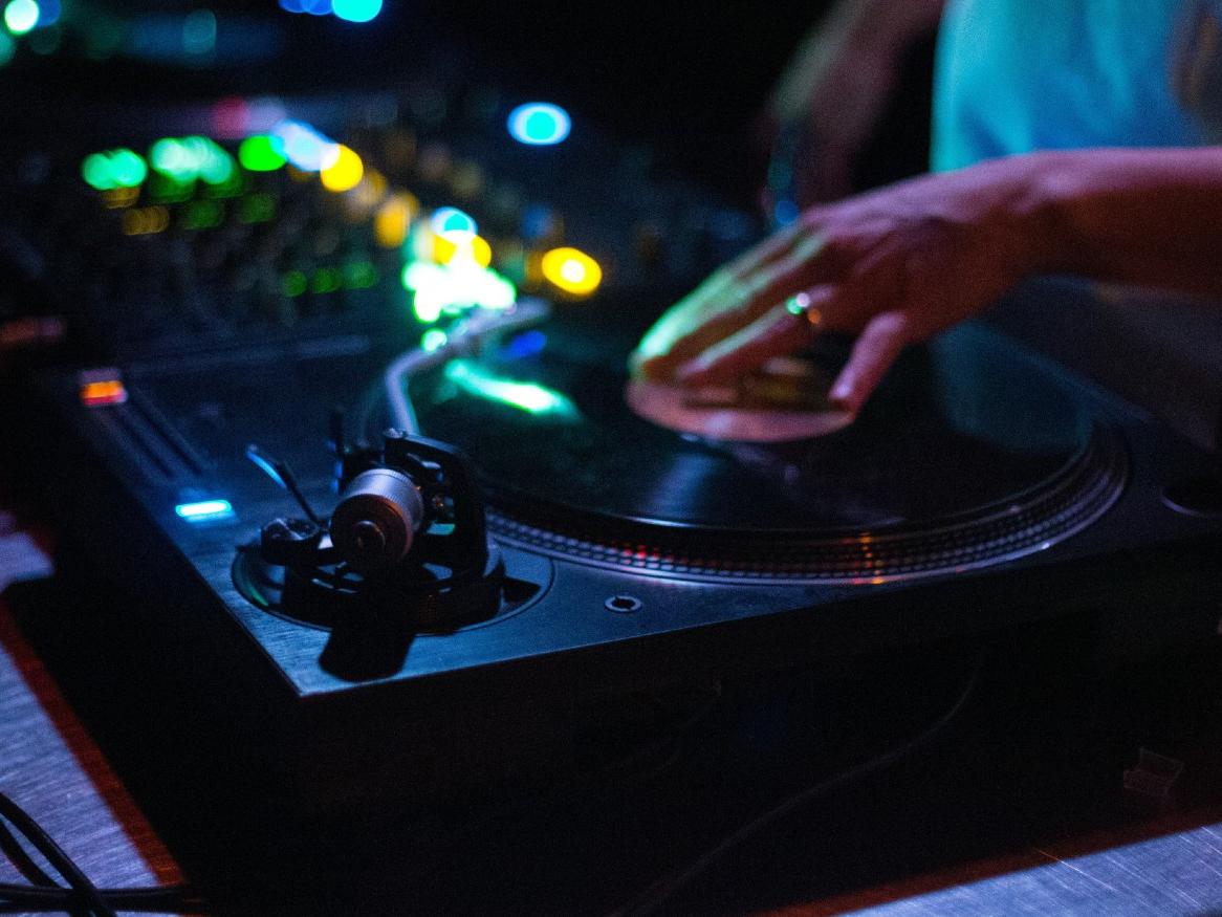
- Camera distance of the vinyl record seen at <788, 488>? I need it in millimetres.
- 952 millimetres
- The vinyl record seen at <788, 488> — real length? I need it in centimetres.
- 30.0 centimetres
